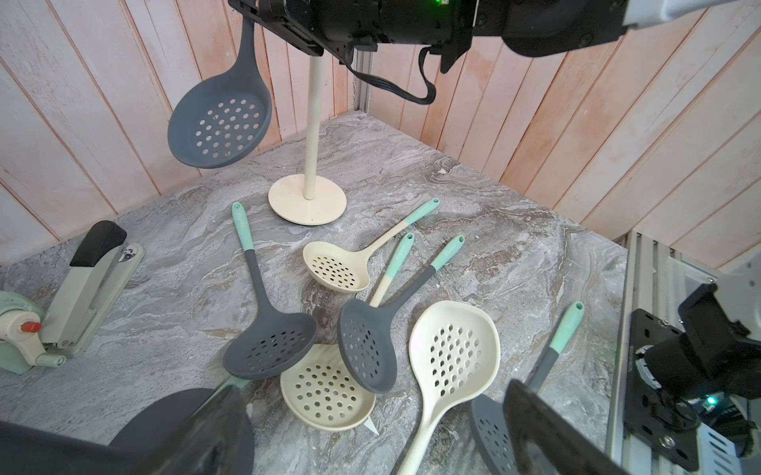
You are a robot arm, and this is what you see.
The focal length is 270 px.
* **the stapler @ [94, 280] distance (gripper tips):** 39.8 cm
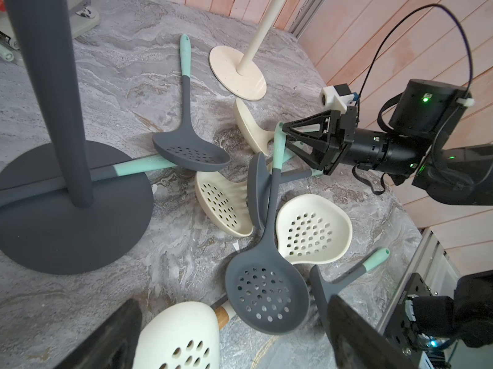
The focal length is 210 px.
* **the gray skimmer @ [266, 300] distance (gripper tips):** 16.6 cm
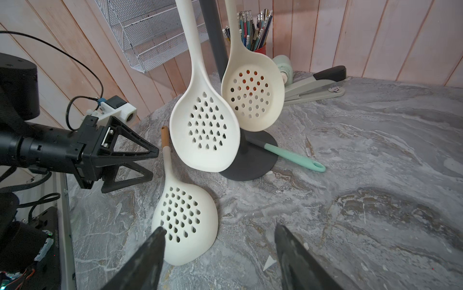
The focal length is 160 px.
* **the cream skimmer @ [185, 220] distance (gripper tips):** 16.9 cm
